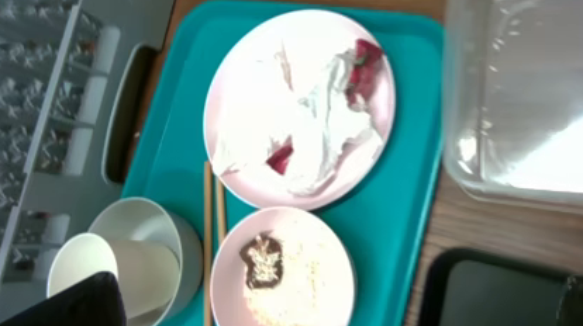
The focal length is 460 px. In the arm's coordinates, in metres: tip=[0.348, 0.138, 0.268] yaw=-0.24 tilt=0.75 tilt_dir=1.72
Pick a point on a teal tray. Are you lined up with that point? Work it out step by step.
Teal tray: pixel (378, 218)
Where the gripper would land if lowered vertically: (462, 262)
Error right in the image ~ -0.065 m
Error up in the image ~ 0.035 m
Image right, in the arm's axes = (cos(yaw), sin(yaw)) = (cos(-0.24), sin(-0.24)) = (0.971, -0.238)
Image up, in the arm's axes = (-sin(yaw), cos(yaw)) = (0.238, 0.971)
Move = error right * image right + error up * image up = -0.065 * (0.971, -0.238) + 0.035 * (0.238, 0.971) = (-0.055, 0.049) m
Goal = tip + move = (0.348, 0.138) + (-0.055, 0.049) = (0.293, 0.187) m
Length of the move = sqrt((-0.055)**2 + 0.049**2) = 0.074 m
Lined up (within 0.02 m)? 0.074 >= 0.02, so no
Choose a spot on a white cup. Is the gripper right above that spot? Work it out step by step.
White cup: pixel (140, 260)
Where the gripper would land if lowered vertically: (462, 262)
Error right in the image ~ -0.249 m
Error up in the image ~ 0.000 m
Image right, in the arm's axes = (cos(yaw), sin(yaw)) = (cos(-0.24), sin(-0.24)) = (0.971, -0.238)
Image up, in the arm's axes = (-sin(yaw), cos(yaw)) = (0.238, 0.971)
Move = error right * image right + error up * image up = -0.249 * (0.971, -0.238) + 0.000 * (0.238, 0.971) = (-0.242, 0.059) m
Goal = tip + move = (0.348, 0.138) + (-0.242, 0.059) = (0.106, 0.197) m
Length of the move = sqrt((-0.242)**2 + 0.059**2) = 0.249 m
Lined up (within 0.02 m)? 0.249 >= 0.02, so no
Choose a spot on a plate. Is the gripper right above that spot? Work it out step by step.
Plate: pixel (309, 30)
Where the gripper would land if lowered vertically: (462, 262)
Error right in the image ~ -0.124 m
Error up in the image ~ 0.207 m
Image right, in the arm's axes = (cos(yaw), sin(yaw)) = (cos(-0.24), sin(-0.24)) = (0.971, -0.238)
Image up, in the arm's axes = (-sin(yaw), cos(yaw)) = (0.238, 0.971)
Move = error right * image right + error up * image up = -0.124 * (0.971, -0.238) + 0.207 * (0.238, 0.971) = (-0.071, 0.231) m
Goal = tip + move = (0.348, 0.138) + (-0.071, 0.231) = (0.277, 0.369) m
Length of the move = sqrt((-0.071)**2 + 0.231**2) = 0.242 m
Lined up (within 0.02 m)? 0.242 >= 0.02, so no
